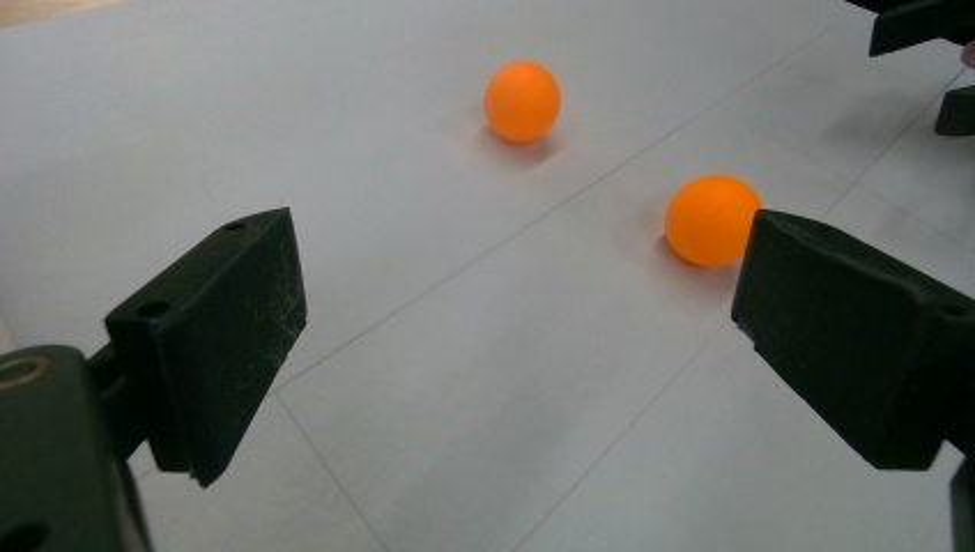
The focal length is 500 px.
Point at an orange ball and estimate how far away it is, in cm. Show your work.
Pixel: (523, 97)
Endpoints: (493, 130), (550, 73)
Size in pixels = sqrt((550 - 493)^2 + (130 - 73)^2) = 81 px
Physical size ≈ 3.9 cm
Distance from the camera = focal length * physical size / size in pixels = 500 * 3.9 / 81 = 24.1 cm
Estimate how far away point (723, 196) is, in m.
0.206
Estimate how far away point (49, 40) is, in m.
0.286
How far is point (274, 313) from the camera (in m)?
0.085
